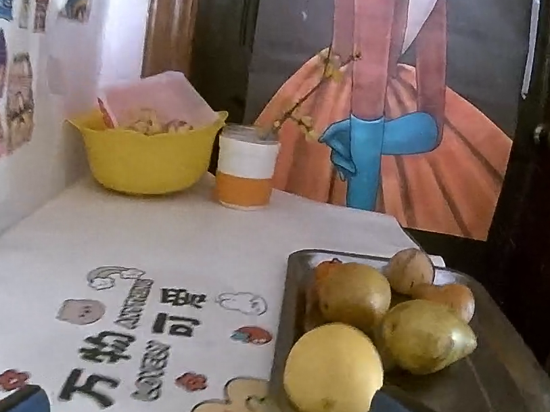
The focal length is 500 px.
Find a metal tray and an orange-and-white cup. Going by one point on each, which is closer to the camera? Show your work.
Metal tray: pixel (500, 380), depth ~ 32.4 cm
Orange-and-white cup: pixel (248, 157), depth ~ 63.8 cm
Compare the depths: 32.4 < 63.8
Closer to the camera: metal tray
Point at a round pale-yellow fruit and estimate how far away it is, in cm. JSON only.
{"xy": [331, 368], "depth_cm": 25.7}
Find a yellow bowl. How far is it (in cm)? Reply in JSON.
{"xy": [128, 160], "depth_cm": 61.2}
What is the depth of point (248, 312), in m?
0.395
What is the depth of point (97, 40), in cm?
69.1
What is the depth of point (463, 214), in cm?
100.4
